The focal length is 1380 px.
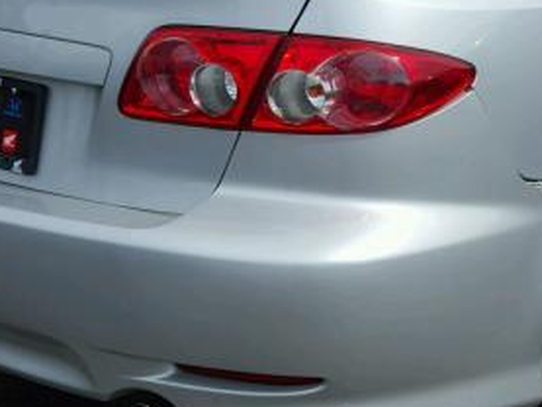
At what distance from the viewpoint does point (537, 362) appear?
276 cm

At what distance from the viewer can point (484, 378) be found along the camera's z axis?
2.68m

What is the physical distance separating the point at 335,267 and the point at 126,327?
0.41 metres

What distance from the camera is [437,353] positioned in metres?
2.58

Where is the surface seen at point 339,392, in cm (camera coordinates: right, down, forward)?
(13, 34, 254)

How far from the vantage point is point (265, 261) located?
2.41 meters

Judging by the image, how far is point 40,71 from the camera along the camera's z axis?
265 centimetres

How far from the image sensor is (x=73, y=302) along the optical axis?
2.58 m

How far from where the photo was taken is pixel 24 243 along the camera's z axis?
259 centimetres

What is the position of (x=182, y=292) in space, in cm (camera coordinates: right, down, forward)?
(-15, 16, 246)

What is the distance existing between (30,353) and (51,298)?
0.19m

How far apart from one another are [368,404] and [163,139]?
62cm

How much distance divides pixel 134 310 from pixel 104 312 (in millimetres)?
64

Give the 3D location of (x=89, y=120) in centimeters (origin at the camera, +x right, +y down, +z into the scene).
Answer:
(-34, -16, 261)

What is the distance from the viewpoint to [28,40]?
2.67m

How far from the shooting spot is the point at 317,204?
2.45 meters

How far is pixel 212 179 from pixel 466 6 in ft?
1.87

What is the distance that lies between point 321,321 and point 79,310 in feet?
1.51
